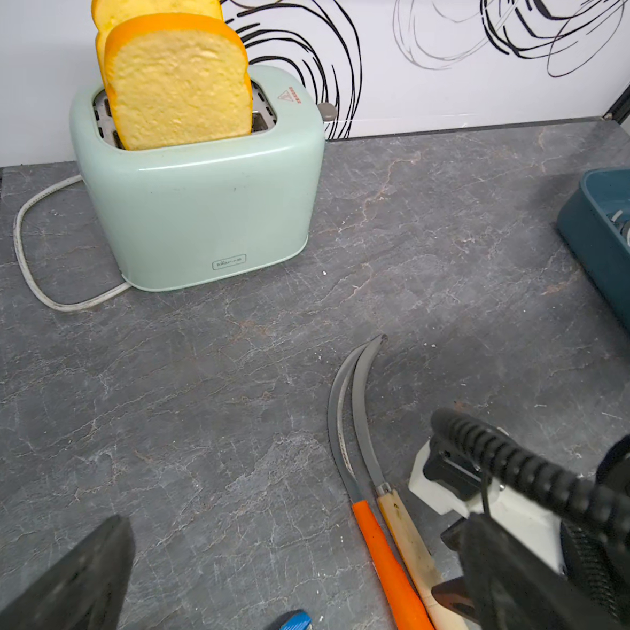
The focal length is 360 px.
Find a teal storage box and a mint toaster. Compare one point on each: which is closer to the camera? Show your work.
Teal storage box: pixel (618, 289), depth ≈ 47.1 cm
Mint toaster: pixel (197, 210), depth ≈ 32.5 cm
Comparison: 32.5 < 47.1
Answer: mint toaster
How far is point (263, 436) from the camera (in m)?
0.355
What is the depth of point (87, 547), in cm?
7.7
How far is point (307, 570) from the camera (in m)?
0.308
